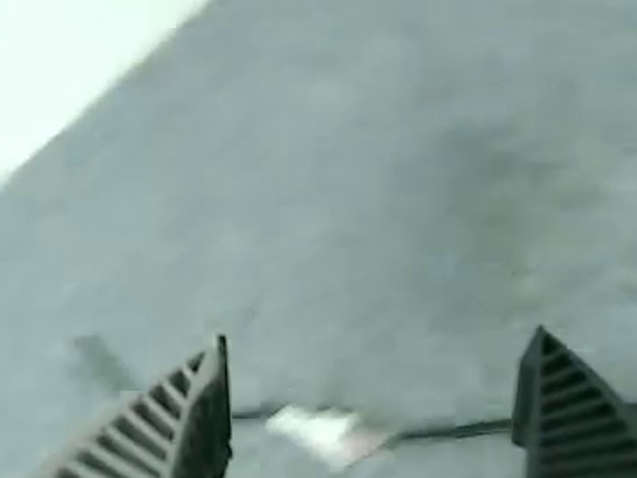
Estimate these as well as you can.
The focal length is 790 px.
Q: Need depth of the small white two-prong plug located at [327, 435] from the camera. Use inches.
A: Depth: 14.0 inches.
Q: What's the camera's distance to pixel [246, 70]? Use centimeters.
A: Maybe 44.1 centimeters.
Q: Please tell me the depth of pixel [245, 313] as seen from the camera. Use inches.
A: About 15.2 inches from the camera.
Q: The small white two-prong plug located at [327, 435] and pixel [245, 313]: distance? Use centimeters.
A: Roughly 7.3 centimeters in a straight line.
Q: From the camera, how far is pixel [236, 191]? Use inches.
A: Its depth is about 16.3 inches.
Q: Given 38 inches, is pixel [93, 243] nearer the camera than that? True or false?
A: true
